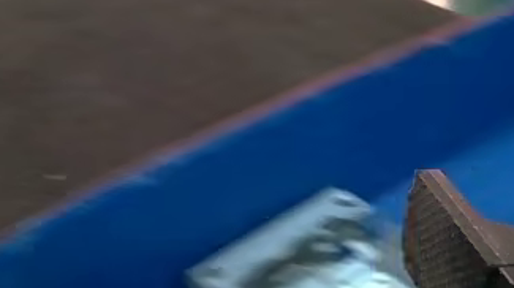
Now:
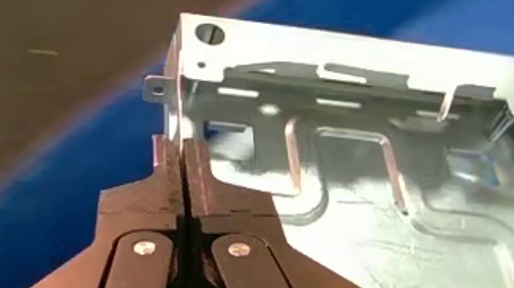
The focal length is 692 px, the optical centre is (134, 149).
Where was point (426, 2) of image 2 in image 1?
[434, 155]
